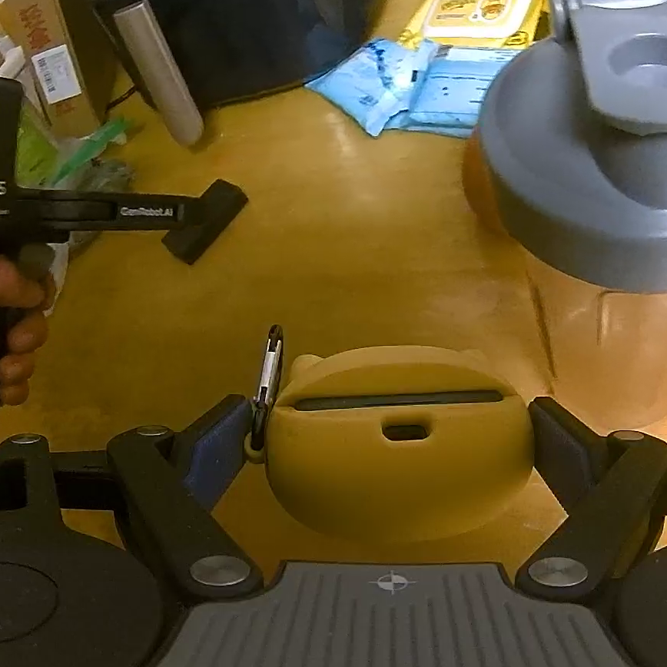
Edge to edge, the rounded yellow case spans 0.06 m.
